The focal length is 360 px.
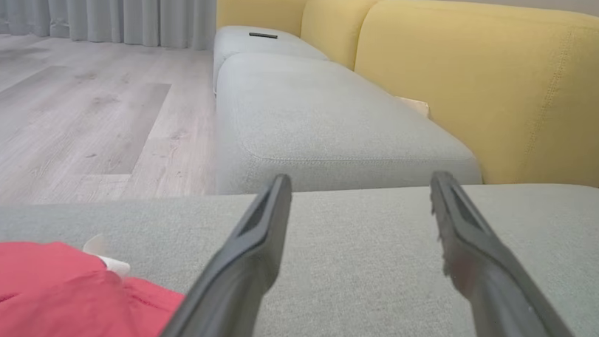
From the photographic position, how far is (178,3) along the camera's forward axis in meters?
3.38

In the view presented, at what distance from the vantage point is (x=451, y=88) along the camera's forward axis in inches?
37.26

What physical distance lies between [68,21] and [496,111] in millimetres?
3630

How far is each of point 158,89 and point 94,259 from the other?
211.1 cm

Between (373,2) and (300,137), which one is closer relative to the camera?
(300,137)

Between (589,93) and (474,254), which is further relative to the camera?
(589,93)

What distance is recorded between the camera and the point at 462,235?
2.93 inches

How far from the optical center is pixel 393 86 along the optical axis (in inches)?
50.84

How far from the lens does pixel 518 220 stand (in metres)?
0.43

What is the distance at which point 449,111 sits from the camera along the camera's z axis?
3.141 feet

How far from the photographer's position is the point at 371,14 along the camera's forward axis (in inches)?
59.82

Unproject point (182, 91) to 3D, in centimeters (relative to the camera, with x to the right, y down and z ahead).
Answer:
(-66.0, -44.7, 218.7)

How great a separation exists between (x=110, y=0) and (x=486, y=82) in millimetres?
3396

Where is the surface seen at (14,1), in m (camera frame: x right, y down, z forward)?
(-2.300, -1.355, 3.152)

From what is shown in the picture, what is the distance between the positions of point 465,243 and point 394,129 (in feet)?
2.48

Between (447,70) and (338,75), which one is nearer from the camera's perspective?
(447,70)

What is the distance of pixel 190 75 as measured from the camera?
258.8cm
